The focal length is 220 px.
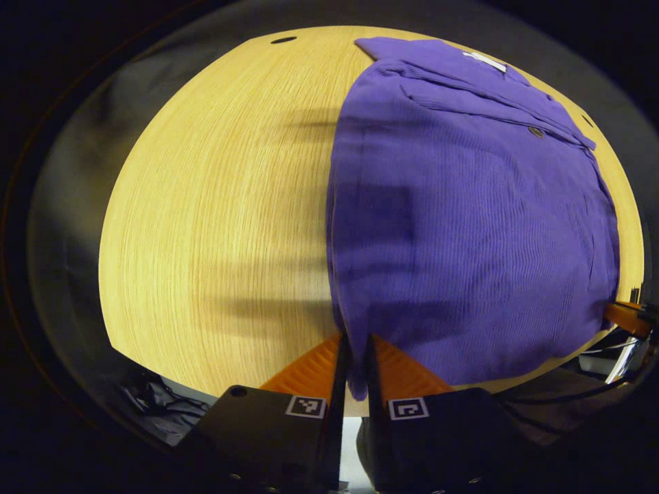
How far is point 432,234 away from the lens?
146 millimetres

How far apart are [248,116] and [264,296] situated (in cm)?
21.1

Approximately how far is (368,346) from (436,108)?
0.828ft

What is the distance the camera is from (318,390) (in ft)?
0.263

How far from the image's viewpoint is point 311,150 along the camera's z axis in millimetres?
173

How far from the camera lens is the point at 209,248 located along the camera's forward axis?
16.5 centimetres

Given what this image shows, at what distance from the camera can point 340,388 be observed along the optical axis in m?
0.085

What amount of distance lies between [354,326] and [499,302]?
120 millimetres

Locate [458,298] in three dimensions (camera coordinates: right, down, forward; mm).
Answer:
(94, 44, 137)

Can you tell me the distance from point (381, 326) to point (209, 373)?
164 millimetres

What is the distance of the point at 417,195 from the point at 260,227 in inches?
4.84

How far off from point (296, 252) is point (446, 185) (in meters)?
0.131

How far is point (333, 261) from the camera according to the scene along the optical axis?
0.151m

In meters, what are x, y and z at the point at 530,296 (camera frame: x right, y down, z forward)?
(0.175, 0.050, 0.128)

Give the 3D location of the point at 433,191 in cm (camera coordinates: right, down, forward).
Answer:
(8.0, -5.0, 15.2)

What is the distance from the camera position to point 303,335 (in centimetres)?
14.8

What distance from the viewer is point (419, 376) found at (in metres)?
0.084

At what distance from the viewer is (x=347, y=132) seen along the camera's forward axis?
172mm
